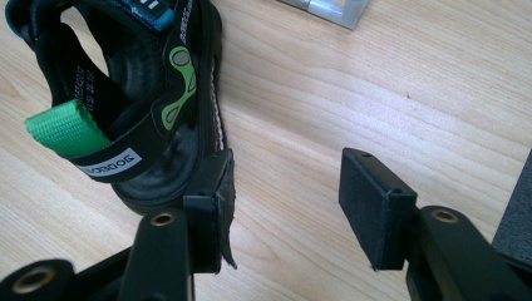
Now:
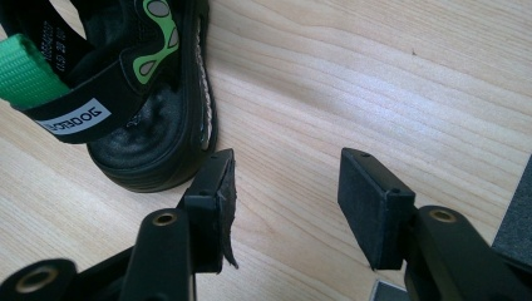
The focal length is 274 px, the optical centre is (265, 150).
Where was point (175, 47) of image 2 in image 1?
[193, 89]
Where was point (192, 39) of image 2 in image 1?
[207, 79]
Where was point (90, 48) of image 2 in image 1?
[114, 85]
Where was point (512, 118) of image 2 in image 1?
[495, 159]
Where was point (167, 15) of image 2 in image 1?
[188, 62]
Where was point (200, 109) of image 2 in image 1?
[214, 144]
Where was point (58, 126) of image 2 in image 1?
[95, 170]
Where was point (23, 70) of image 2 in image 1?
[75, 129]
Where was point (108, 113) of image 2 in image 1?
[139, 158]
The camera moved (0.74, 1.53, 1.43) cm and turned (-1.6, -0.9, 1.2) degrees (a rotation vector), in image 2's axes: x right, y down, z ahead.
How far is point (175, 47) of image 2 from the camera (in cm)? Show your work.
In image 1: (193, 89)
Lens distortion: small
With the camera's turn undone = (193, 89) rotated by (1.6, 0.9, -1.2) degrees = (196, 83)
Disparity in y = 83 - 47 = 36 px
Pixels from centre = 83 - 150 = -67 px
Depth = (focal length * move down - pixels from centre * move ahead) / disparity = (274 * 1.53 - (-67) * 1.43) / 36 = (419.22 - (-95.81)) / 36 = 515.03 / 36 = 14.3 cm
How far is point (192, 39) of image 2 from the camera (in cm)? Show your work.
In image 1: (207, 79)
Lens distortion: small
With the camera's turn undone = (207, 79) rotated by (1.6, 0.9, -1.2) degrees = (210, 72)
Disparity in y = 72 - 39 = 33 px
Pixels from centre = 72 - 150 = -78 px
Depth = (focal length * move down - pixels from centre * move ahead) / disparity = (274 * 1.53 - (-78) * 1.43) / 33 = (419.22 - (-111.54)) / 33 = 530.76 / 33 = 16.1 cm
